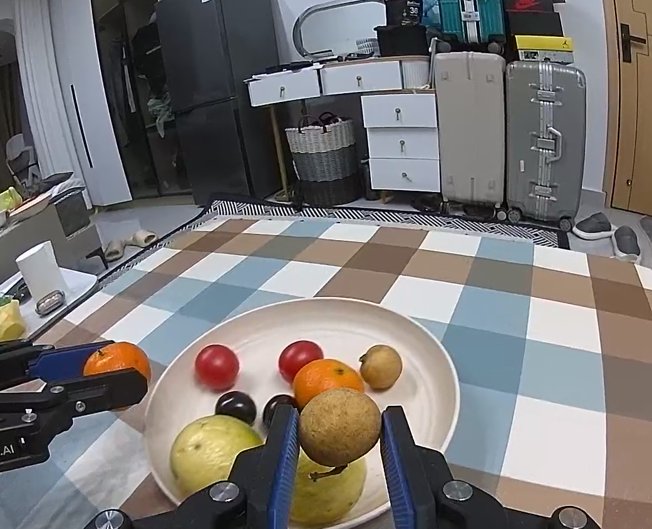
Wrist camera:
### distance from camera to pixel x=243, y=133? Use centimetres.
213.9 cm

### Quick one: the small brown round fruit at x=341, y=426 or the plate at x=421, y=344, which is farther out from the camera?
the plate

### What is the true 3D distance from the small brown round fruit at x=341, y=426 to pixel x=332, y=501? Use centimetres.
7.8 cm

